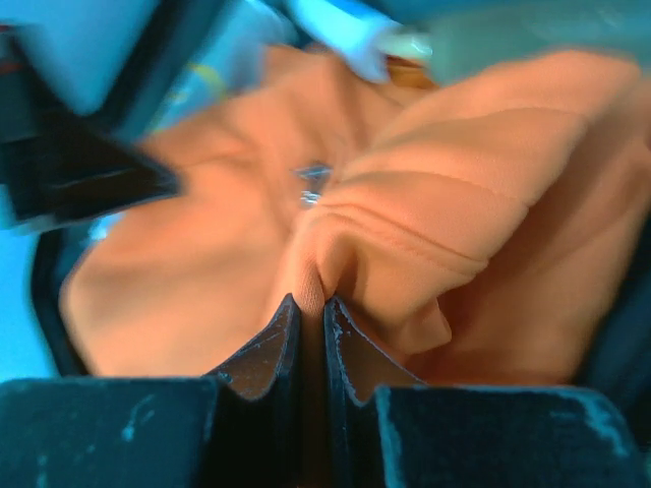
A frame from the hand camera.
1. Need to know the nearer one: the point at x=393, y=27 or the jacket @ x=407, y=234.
the jacket @ x=407, y=234
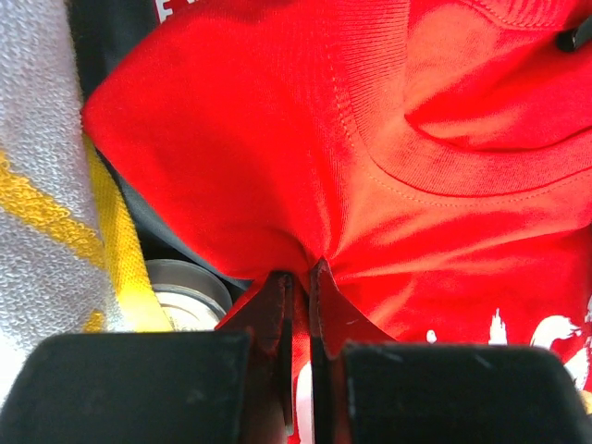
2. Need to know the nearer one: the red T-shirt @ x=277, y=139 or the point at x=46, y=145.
the point at x=46, y=145
